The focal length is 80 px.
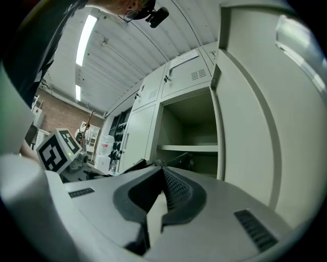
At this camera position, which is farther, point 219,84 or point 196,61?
point 196,61

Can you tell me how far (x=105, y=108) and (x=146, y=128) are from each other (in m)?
4.130

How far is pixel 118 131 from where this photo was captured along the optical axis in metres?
2.565

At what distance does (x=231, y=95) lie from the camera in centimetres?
12.7

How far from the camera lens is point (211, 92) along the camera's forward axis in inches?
9.00

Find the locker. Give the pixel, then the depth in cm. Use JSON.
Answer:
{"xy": [189, 128], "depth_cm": 66.4}

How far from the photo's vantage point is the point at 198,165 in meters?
0.504

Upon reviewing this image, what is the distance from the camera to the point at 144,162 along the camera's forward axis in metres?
0.169

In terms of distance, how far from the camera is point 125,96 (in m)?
2.303

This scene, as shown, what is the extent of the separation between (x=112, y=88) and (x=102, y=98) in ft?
2.859

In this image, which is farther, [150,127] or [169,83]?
[169,83]

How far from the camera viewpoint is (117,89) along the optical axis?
213.8 centimetres

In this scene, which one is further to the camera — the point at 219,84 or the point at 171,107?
the point at 171,107

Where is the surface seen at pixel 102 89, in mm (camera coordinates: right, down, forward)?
(-2109, -1385, 2072)

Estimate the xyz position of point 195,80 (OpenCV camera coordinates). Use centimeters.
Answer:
(13.9, -21.4, 29.1)

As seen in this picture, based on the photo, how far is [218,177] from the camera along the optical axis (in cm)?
14.5

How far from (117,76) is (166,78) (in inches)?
84.76

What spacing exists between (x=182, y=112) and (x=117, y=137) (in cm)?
275.8
